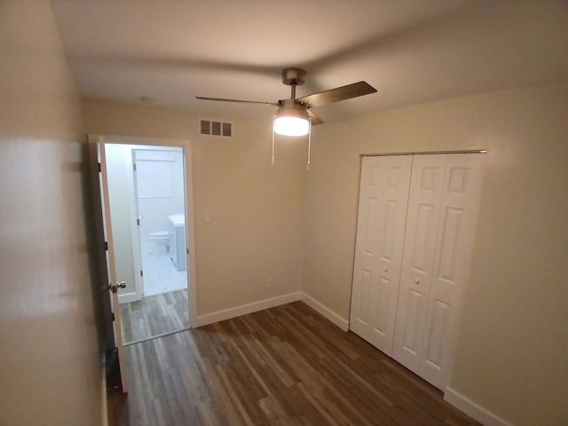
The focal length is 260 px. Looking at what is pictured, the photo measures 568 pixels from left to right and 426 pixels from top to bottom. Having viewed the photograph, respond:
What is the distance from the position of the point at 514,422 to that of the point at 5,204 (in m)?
2.94

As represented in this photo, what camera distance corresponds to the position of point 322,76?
1860 mm

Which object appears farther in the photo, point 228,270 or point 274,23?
point 228,270

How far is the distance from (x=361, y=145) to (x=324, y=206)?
91cm

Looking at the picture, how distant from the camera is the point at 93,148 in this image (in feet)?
7.80

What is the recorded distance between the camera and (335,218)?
10.6 ft

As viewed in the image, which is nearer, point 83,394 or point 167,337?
point 83,394

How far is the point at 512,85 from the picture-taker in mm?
1720

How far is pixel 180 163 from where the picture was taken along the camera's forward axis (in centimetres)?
581

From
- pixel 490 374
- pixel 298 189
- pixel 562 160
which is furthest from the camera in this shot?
pixel 298 189

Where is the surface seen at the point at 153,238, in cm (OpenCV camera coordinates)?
(-280, 55, 563)

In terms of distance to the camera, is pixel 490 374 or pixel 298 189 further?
pixel 298 189

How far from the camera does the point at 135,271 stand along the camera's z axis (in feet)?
11.8

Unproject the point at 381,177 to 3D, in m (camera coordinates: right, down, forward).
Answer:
(1.00, -0.36, 2.68)

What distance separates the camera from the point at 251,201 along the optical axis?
3.29 meters

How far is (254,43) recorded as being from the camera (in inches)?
55.7

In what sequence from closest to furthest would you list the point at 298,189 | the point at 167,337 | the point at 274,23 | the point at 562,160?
the point at 274,23 → the point at 562,160 → the point at 167,337 → the point at 298,189

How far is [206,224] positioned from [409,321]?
92.7 inches

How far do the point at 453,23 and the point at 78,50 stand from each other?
1979 millimetres

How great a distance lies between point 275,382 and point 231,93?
2.58 m

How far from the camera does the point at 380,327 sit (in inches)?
110

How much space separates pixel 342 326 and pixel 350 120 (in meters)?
2.42

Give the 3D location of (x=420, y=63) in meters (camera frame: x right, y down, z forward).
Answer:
(0.85, -0.94, 1.64)
